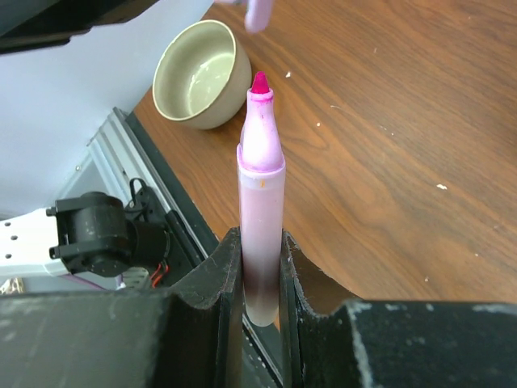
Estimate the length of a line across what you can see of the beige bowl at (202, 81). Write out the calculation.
True size ≈ 13.8 cm
Edge pixels: (186, 124), (222, 23)
Apparent size = √((222 - 186)² + (124 - 23)²) = 107 px
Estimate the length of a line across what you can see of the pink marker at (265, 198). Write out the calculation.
True size ≈ 1.3 cm
Edge pixels: (240, 200), (282, 198)
Apparent size = √((282 - 240)² + (200 - 198)²) = 42 px
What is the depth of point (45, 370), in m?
0.030
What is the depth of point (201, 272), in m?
0.094
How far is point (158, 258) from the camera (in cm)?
42.8
